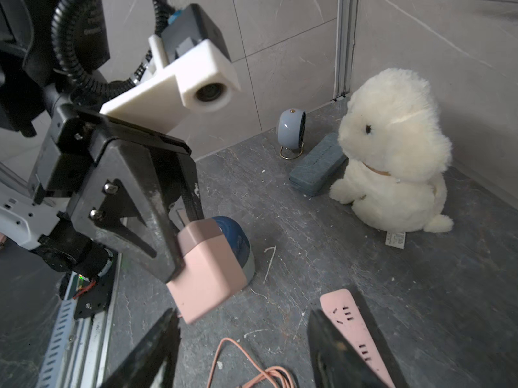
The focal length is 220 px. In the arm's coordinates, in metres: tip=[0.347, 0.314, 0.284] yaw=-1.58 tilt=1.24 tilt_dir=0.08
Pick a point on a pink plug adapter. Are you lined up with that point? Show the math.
Pink plug adapter: at (211, 278)
Spot straight below the gripper: (298, 387)
Error right in the image ~ -0.021 m
Error up in the image ~ 0.022 m
Image right, in the arm's axes = (cos(yaw), sin(yaw)) = (cos(-1.58), sin(-1.58)) = (-0.009, -1.000)
Image up, in the arm's axes = (-sin(yaw), cos(yaw)) = (1.000, -0.009)
Move = error right * image right + error up * image up = -0.021 * (-0.009, -1.000) + 0.022 * (1.000, -0.009) = (0.022, 0.021) m
Goal = tip + move = (0.347, 0.314) + (0.022, 0.021) = (0.369, 0.335) m
Distance to move = sqrt(0.022**2 + 0.021**2) = 0.030 m
Lined up (within 0.02 m)? 0.030 >= 0.02, so no
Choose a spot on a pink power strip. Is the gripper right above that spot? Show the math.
Pink power strip: at (338, 305)
Spot straight below the gripper: (298, 387)
Error right in the image ~ 0.071 m
Error up in the image ~ 0.080 m
Image right, in the arm's axes = (cos(yaw), sin(yaw)) = (cos(-1.58), sin(-1.58)) = (-0.009, -1.000)
Image up, in the arm's axes = (-sin(yaw), cos(yaw)) = (1.000, -0.009)
Move = error right * image right + error up * image up = 0.071 * (-0.009, -1.000) + 0.080 * (1.000, -0.009) = (0.079, -0.072) m
Goal = tip + move = (0.347, 0.314) + (0.079, -0.072) = (0.426, 0.242) m
Distance to move = sqrt(0.079**2 + (-0.072)**2) = 0.107 m
Lined up (within 0.02 m)? 0.107 >= 0.02, so no
